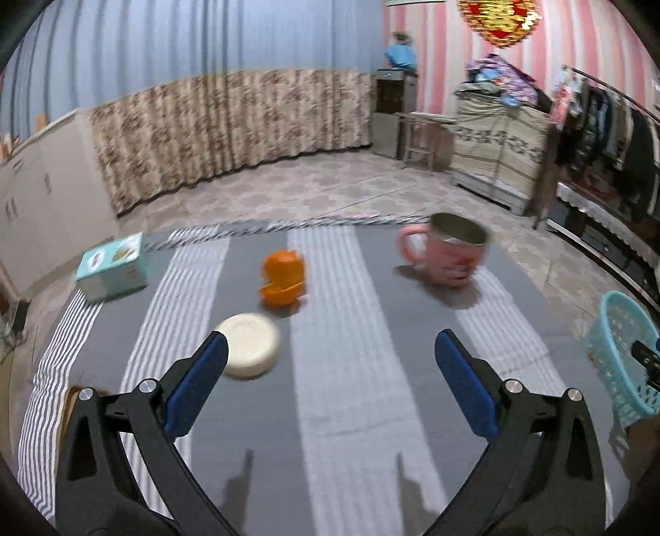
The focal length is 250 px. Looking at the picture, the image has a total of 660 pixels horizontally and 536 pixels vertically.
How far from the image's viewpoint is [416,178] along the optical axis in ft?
6.747

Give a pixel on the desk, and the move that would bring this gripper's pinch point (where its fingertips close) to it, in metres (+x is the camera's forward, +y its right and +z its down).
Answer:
(342,371), offset (0.066, 0.011, 0.055)

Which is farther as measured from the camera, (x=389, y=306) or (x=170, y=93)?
(x=170, y=93)

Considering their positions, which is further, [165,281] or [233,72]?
[233,72]

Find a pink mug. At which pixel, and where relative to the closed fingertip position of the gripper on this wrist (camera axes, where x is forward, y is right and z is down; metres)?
[448, 254], offset (0.112, 0.121, -0.043)

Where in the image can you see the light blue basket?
(623,355)

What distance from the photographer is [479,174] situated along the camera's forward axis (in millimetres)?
1713

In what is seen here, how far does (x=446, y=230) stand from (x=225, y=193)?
1.816 metres

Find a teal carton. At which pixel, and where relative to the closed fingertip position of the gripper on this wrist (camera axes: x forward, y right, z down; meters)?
(112, 266), offset (0.101, -0.270, -0.029)

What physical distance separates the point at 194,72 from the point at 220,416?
224.9cm

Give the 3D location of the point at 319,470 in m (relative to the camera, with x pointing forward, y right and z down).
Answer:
(0.130, -0.007, 0.141)

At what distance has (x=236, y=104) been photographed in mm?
1778

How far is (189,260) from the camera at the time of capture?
12.25 inches

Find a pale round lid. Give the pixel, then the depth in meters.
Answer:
(250,344), 0.197 meters

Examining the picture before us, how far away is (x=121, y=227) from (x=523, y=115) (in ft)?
9.968

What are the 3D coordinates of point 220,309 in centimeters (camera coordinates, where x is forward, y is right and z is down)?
(24.6, -11.5, 4.9)

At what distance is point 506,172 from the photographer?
151.8 centimetres

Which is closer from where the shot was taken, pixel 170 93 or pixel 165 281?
pixel 165 281

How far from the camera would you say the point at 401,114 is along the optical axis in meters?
2.168

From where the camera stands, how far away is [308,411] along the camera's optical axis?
167 mm

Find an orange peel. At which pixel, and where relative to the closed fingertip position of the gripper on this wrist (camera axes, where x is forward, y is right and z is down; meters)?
(283, 278), offset (0.125, -0.047, -0.018)

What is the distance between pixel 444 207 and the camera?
1586mm

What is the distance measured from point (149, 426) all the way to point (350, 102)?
294.3 centimetres
